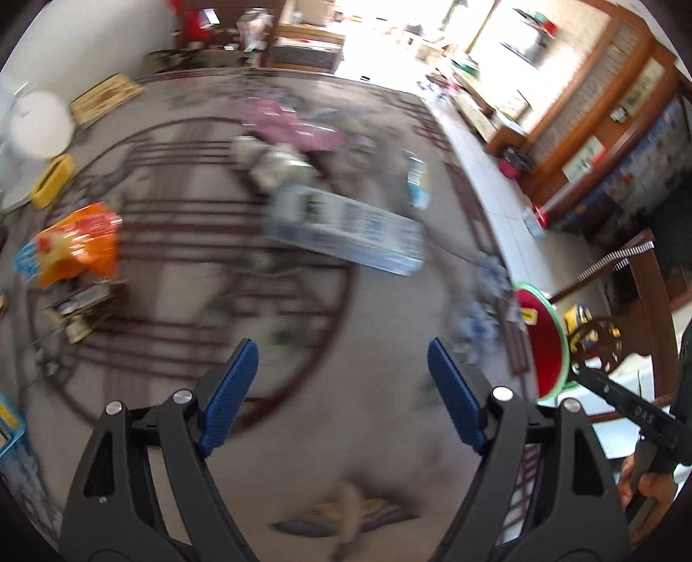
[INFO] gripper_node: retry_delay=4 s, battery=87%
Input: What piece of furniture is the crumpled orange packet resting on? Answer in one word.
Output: Table
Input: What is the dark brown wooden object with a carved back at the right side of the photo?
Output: It is a wooden chair.
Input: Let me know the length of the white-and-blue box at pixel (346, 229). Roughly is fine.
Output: About 15 centimetres
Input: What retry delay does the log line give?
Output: 4 seconds
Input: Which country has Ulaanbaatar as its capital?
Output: Ulaanbaatar is the capital of Mongolia.
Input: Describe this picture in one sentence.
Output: A gripper with two blue-padded fingers is held over a patterned table scattered with wrappers, packets and a box, with a cluttered room behind it.
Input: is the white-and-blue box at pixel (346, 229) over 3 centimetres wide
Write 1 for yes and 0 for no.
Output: 1
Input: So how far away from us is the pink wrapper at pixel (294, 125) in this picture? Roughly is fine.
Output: About 30 centimetres
